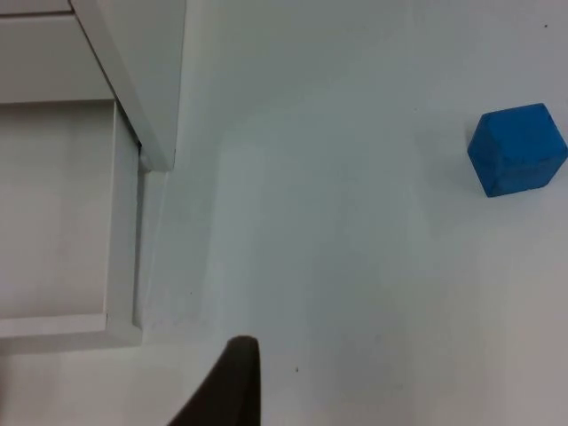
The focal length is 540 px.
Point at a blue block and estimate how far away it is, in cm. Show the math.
Location: (516, 149)
Endpoints: (508, 108), (526, 190)
Apparent span = √((526 - 508)² + (190 - 108)²) = 84 px
Actual span ≈ 6.9 cm
Depth = focal length · actual span / apparent span = 540 · 6.9 / 84 = 44.4 cm
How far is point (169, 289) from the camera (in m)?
0.424
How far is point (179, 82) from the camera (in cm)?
51.0
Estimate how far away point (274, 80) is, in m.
0.514
